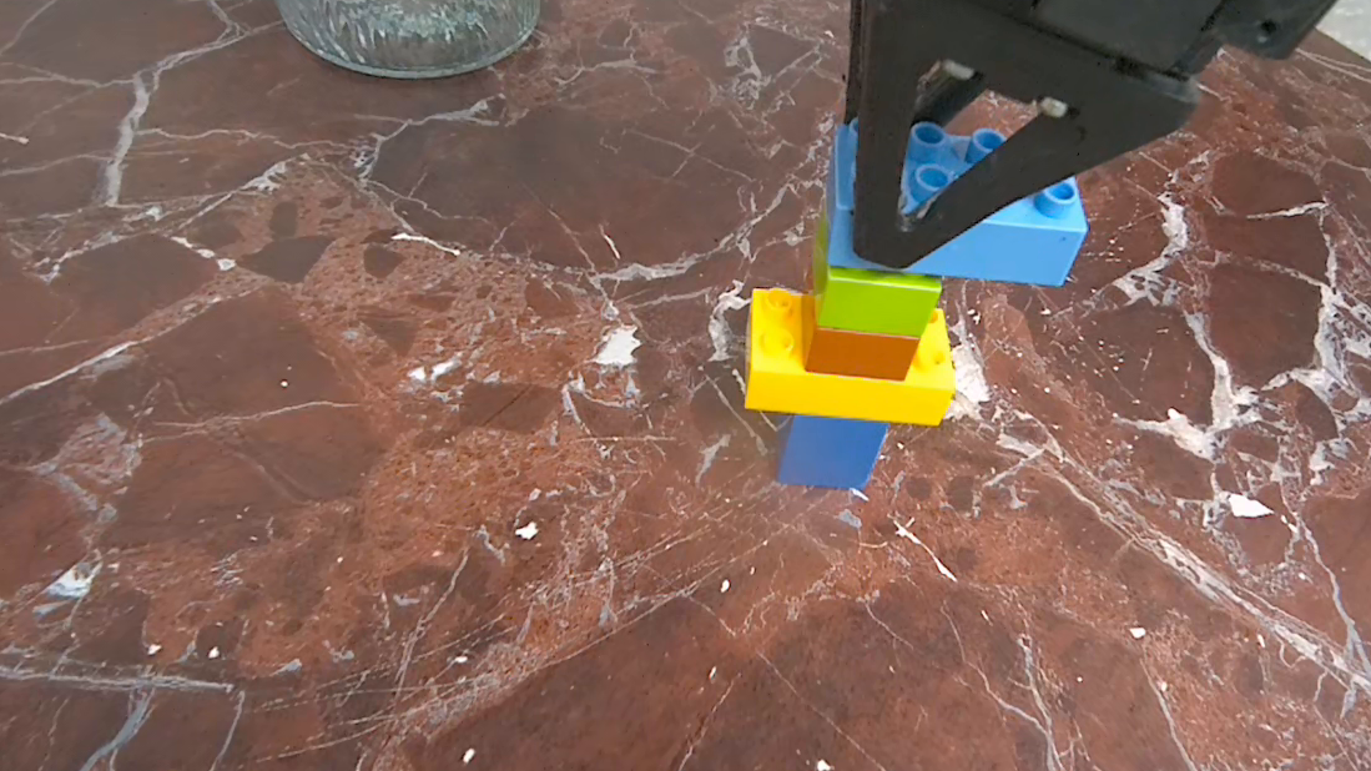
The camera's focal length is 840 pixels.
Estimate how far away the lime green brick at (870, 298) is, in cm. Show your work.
Physical span: about 3.6 cm
Endpoints: (813, 273), (928, 324)
Apparent span = sqrt((928 - 813)^2 + (324 - 273)^2) = 126 px
Distance from the camera = focal length * physical span / apparent span = 840 * 3.6 / 126 = 24.0 cm
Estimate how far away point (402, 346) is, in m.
0.306
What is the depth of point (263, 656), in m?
0.235
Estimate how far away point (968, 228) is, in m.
0.202
